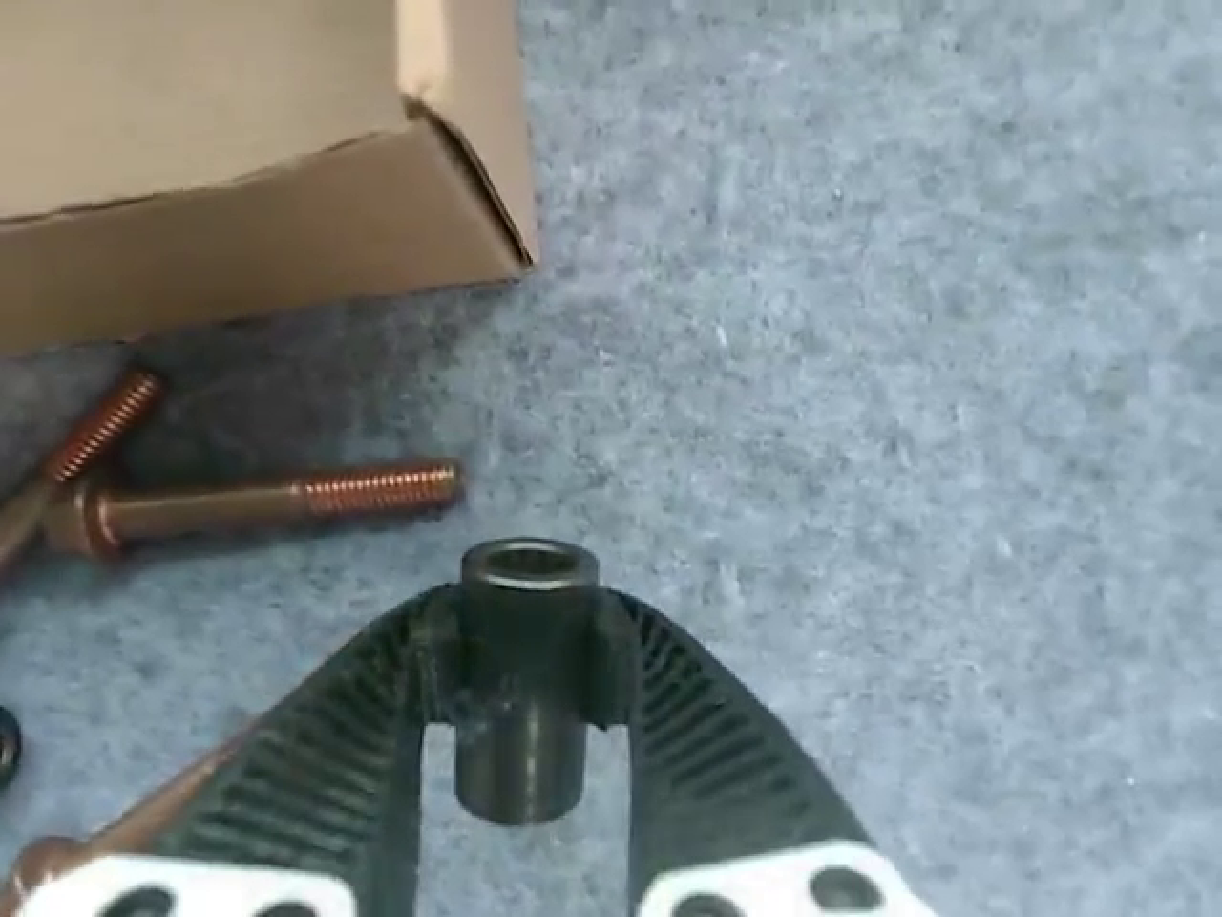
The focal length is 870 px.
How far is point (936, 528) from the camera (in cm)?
15.1
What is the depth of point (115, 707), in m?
0.17
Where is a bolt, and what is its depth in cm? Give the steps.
Position in the image: (90, 520)
Edge pixels: (44, 521), (456, 501)
Apparent size = sqrt((456 - 44)^2 + (521 - 501)^2) = 412 px
True size ≈ 7.4 cm
Distance = focal length * true size / apparent size = 870 * 7.4 / 412 = 15.6 cm
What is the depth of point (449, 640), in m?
0.11
